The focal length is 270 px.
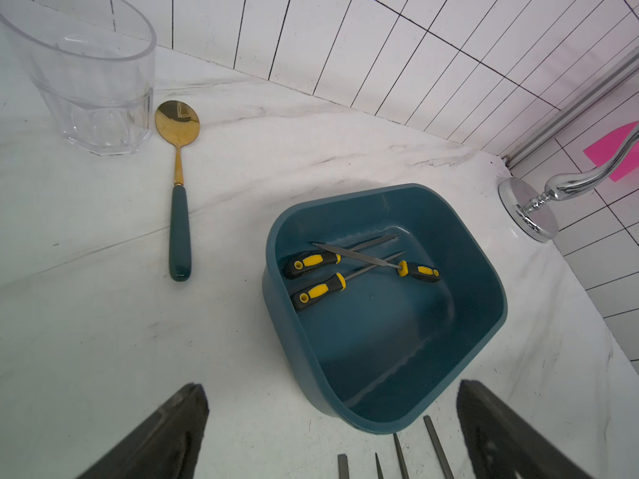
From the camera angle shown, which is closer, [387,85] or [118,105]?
[118,105]

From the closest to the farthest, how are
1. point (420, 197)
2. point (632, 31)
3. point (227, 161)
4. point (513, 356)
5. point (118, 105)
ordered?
point (118, 105), point (227, 161), point (420, 197), point (513, 356), point (632, 31)

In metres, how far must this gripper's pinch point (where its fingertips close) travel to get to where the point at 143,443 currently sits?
0.054

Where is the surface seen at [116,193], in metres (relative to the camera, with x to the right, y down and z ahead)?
(-0.168, -0.036, 0.225)

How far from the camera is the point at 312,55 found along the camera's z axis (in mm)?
405

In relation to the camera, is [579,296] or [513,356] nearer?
[513,356]

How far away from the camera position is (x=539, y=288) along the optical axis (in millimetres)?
449

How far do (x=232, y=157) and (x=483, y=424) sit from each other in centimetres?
29.7

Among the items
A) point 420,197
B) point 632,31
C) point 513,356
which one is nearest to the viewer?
point 420,197

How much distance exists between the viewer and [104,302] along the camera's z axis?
0.611 ft

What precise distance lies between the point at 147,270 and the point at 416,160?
43.1 cm

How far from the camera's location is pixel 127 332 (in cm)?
18.4

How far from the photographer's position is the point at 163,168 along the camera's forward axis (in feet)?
0.836

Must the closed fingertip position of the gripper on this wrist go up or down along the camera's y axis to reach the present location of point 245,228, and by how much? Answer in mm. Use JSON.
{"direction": "up", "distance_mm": 60}

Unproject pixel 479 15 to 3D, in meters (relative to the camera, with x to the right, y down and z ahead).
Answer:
(0.245, -0.321, 0.408)

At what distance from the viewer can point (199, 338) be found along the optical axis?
0.200 metres

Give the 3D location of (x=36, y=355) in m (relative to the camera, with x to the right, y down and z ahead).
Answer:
(-0.167, 0.064, 0.161)

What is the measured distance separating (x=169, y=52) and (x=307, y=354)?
375 millimetres

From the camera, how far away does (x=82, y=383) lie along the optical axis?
16.3 centimetres

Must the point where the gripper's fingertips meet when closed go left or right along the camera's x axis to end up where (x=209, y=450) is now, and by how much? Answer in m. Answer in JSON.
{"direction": "left", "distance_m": 0.072}

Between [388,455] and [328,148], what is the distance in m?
0.334

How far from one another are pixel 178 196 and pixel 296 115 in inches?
8.60

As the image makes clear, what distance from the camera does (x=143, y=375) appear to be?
0.176 metres

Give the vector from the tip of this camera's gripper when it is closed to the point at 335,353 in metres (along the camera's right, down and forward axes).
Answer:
(0.013, 0.044, 0.142)

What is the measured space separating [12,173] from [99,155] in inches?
2.10

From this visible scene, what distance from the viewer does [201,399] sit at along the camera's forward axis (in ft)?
0.307

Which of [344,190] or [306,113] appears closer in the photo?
[344,190]
